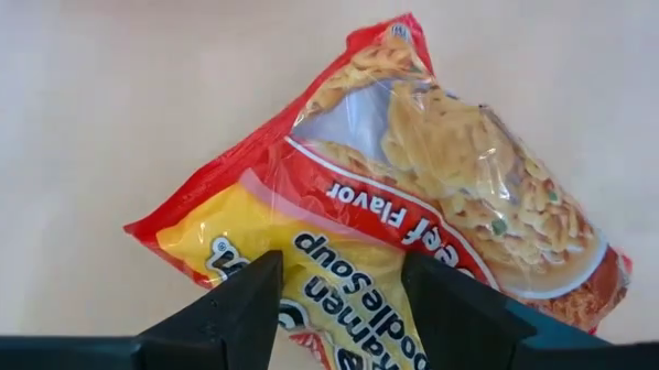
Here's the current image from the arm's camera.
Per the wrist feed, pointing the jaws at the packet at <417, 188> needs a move up.
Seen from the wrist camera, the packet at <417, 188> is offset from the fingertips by 2cm right.
